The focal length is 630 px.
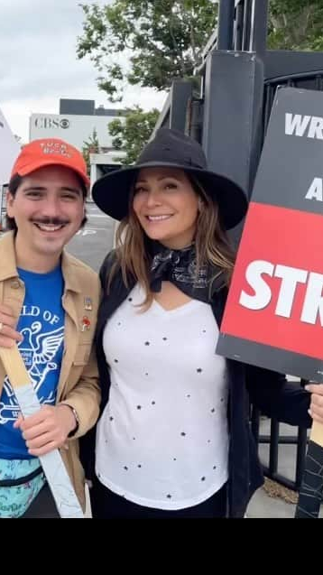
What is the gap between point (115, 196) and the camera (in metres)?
2.10

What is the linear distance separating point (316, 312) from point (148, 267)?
55 centimetres

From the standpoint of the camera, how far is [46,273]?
6.28 feet

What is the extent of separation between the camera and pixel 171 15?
64.0 feet

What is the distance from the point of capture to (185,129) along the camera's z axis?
4.56m

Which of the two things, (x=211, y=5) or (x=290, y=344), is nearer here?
(x=290, y=344)

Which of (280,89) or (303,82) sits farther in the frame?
(303,82)

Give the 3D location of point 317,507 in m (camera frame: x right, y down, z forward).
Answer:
(0.42, 0.59, 1.72)

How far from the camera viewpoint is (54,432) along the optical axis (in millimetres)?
1736

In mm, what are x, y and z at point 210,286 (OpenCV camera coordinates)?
(150, -3, 1915)

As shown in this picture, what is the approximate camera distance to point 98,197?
2090 millimetres

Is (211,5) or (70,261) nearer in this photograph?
(70,261)

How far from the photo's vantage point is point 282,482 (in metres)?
4.08

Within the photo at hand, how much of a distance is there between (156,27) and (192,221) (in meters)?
20.1

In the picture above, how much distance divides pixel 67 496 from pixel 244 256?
2.71 feet

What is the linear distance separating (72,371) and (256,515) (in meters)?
2.49

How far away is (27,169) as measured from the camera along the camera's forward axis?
5.83 feet

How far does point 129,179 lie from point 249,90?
3.73 ft

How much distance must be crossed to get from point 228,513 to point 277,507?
7.10 ft

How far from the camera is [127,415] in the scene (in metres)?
1.90

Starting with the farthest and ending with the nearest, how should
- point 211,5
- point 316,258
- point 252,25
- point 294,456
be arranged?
point 211,5, point 294,456, point 252,25, point 316,258

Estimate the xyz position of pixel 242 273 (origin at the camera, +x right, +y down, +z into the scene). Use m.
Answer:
(0.22, -0.04, 1.71)

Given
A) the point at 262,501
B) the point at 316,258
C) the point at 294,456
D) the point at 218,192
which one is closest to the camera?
the point at 316,258
